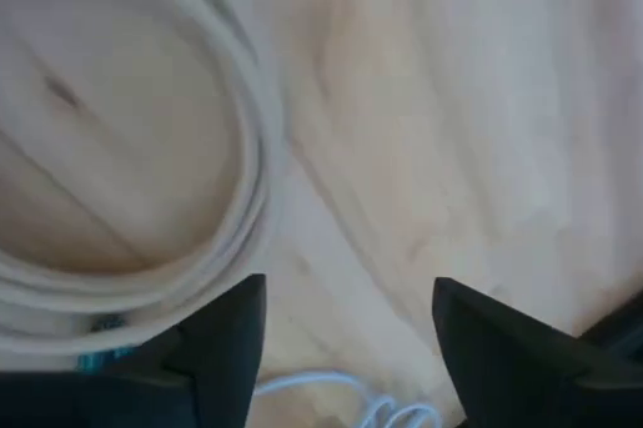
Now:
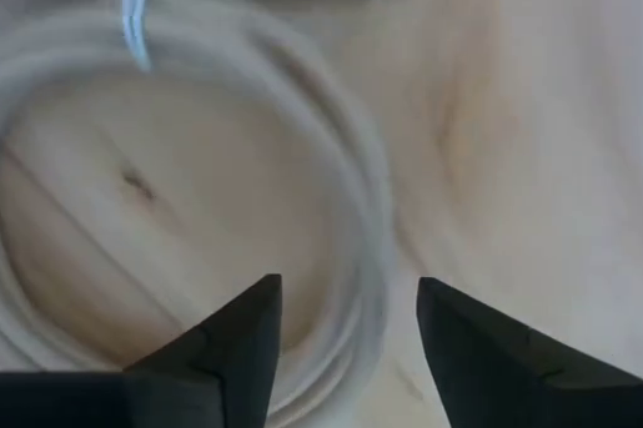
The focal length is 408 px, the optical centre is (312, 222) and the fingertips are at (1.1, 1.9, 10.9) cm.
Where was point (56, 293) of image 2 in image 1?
out of view
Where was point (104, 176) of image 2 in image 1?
[29, 87]
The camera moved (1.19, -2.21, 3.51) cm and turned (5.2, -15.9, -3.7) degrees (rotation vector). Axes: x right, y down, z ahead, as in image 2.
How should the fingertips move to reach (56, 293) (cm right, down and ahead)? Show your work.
Same point in image 1: out of view, so can't triangulate
Depth by eye ~ 13.5 cm
Right of the camera = (x - centre x) * depth / focal length = (56 - 312) * 13.5 / 408 = -8.5 cm
Down from the camera = (y - centre y) * depth / focal length = (293 - 222) * 13.5 / 408 = 2.3 cm
Offset = (right, down, depth) - fingertips = (-8.5, 2.3, 13.5) - (1.1, 1.9, 10.9) = (-9.6, 0.4, 2.6) cm
Would closing now pinch that exact spot? no
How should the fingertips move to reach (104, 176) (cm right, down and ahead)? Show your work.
Same point in image 1: (29, 87)
Lens distortion: small
Without the rotation = (29, 87) rotated by (-5.2, 15.9, 3.7) degrees = (184, 130)
Parallax in x = 184 - 104 = 80 px
Pixels from centre = 184 - 312 = -128 px
Depth = (focal length * move right - pixels from centre * move ahead) / parallax = (408 * 1.19 - (-128) * 3.51) / 80 = (485.52 - (-449.28)) / 80 = 934.8 / 80 = 11.7 cm
Right of the camera = (x - centre x) * depth / focal length = (104 - 312) * 11.7 / 408 = -6.0 cm
Down from the camera = (y - centre y) * depth / focal length = (176 - 222) * 11.7 / 408 = -1.3 cm
Offset = (right, down, depth) - fingertips = (-6.0, -1.3, 11.7) - (1.1, 1.9, 10.9) = (-7.1, -3.2, 0.8) cm
Would closing now pinch that exact spot? no
